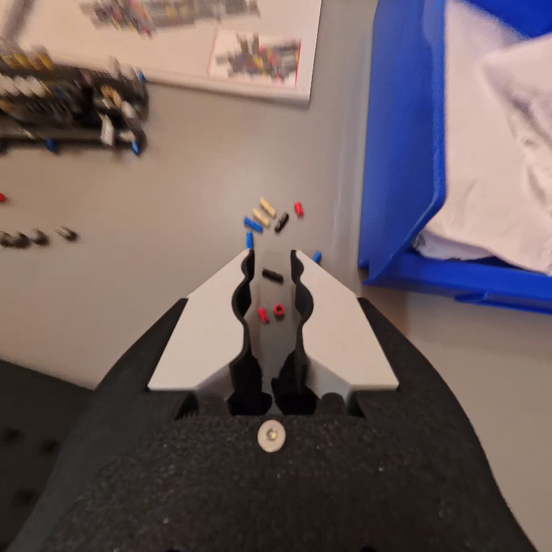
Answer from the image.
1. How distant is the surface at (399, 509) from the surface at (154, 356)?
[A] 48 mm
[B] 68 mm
[B]
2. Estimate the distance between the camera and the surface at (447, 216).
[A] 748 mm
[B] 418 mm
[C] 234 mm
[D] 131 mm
[D]
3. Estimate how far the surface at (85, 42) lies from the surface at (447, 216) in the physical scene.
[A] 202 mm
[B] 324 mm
[B]
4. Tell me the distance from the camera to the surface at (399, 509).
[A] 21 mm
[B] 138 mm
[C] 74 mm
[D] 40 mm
[D]
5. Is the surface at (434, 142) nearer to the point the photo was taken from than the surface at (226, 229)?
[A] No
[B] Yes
[B]
